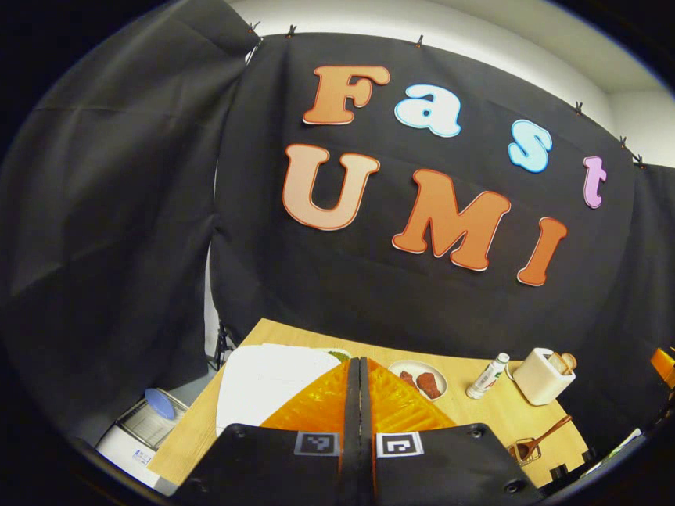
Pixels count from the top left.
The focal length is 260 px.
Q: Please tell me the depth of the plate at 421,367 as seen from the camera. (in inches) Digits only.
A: 28.3
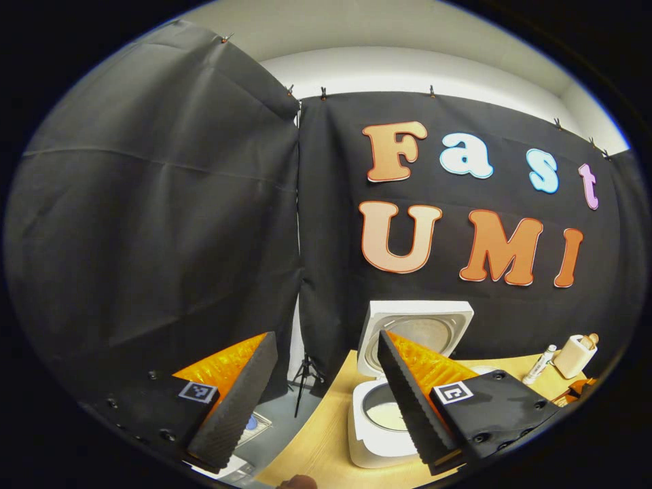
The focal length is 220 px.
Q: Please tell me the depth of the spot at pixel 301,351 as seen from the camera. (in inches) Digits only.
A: 45.3
